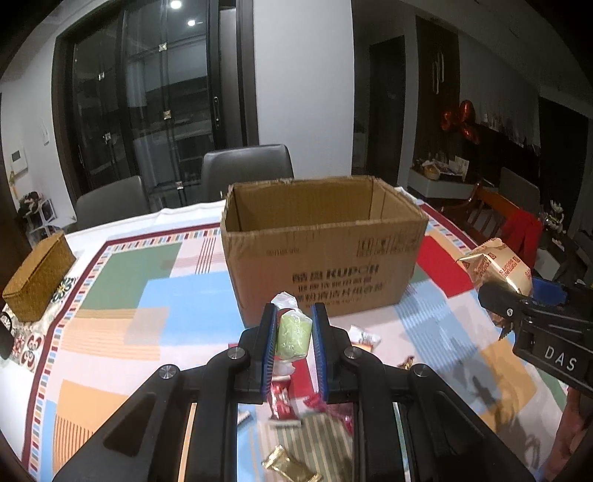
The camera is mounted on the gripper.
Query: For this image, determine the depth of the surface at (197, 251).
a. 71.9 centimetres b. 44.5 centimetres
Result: b. 44.5 centimetres
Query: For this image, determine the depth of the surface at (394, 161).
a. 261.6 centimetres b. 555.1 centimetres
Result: a. 261.6 centimetres
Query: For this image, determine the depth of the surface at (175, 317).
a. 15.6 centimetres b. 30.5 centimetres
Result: b. 30.5 centimetres
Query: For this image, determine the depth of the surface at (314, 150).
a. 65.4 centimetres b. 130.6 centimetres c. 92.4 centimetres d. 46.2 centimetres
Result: b. 130.6 centimetres
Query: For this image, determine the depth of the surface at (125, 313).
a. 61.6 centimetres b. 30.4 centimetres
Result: b. 30.4 centimetres
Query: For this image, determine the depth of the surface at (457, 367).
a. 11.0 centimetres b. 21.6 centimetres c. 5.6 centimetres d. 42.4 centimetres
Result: b. 21.6 centimetres
